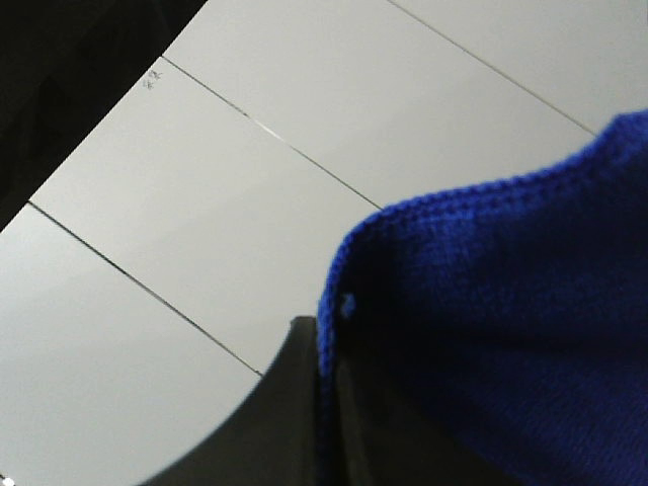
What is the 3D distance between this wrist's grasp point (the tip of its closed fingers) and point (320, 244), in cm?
92.5

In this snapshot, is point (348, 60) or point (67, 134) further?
point (67, 134)

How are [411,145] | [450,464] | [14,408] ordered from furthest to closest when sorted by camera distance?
[411,145] → [14,408] → [450,464]

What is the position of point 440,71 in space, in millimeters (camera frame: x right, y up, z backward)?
(270, 340, -1142)

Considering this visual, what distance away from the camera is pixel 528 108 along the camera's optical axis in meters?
1.138

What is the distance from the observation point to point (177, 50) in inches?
43.45

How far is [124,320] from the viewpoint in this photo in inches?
37.05

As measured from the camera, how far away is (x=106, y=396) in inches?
35.62

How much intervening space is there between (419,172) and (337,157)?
0.602 feet

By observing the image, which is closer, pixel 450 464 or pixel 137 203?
pixel 450 464

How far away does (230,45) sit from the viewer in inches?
43.98

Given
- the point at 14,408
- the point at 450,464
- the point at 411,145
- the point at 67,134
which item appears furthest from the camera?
the point at 67,134

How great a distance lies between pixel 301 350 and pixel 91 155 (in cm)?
104.2

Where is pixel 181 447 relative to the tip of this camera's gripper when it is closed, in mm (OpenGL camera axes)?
(-254, -377, -790)

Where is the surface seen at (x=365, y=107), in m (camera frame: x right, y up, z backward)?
(0.096, 0.252, -1.114)

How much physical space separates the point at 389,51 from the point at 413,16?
0.101 metres

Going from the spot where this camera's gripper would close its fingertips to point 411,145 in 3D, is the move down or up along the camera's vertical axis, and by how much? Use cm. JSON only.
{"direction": "up", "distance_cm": 19.9}

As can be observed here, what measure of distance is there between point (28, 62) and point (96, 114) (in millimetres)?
465

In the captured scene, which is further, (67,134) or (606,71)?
(67,134)

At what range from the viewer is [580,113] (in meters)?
1.138

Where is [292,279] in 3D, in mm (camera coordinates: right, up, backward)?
(-62, -122, -1024)

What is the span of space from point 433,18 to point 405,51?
10.3 cm

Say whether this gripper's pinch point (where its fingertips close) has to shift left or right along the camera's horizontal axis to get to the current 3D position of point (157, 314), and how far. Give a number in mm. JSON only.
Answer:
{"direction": "left", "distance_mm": 313}

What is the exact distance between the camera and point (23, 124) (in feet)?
9.088

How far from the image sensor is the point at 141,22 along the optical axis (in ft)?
9.708

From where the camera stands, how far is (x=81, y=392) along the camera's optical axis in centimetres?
89.9

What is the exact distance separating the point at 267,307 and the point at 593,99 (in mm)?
865
